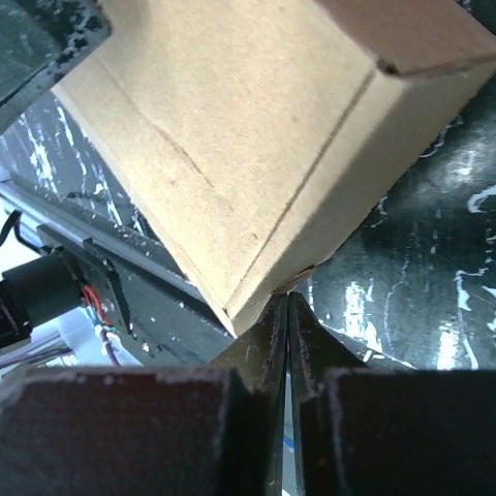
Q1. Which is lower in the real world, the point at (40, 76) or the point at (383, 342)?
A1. the point at (383, 342)

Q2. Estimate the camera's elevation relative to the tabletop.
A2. 11.0 centimetres

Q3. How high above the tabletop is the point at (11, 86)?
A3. 8.2 centimetres

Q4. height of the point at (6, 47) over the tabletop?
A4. 8.1 centimetres

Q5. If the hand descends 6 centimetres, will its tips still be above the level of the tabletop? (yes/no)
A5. no

